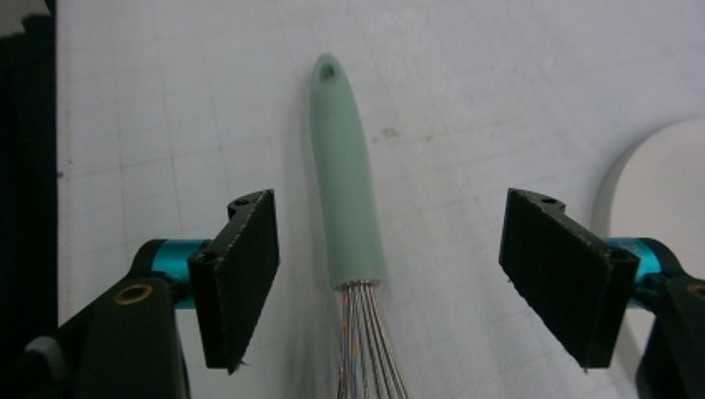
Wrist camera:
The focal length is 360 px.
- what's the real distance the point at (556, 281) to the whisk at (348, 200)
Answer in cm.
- 8.9 cm
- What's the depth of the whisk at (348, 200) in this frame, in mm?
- 154 mm
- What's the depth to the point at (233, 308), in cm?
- 7.2 cm
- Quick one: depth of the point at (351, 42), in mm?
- 221 mm
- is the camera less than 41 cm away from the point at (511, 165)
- Yes
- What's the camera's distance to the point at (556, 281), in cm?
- 8.0 cm
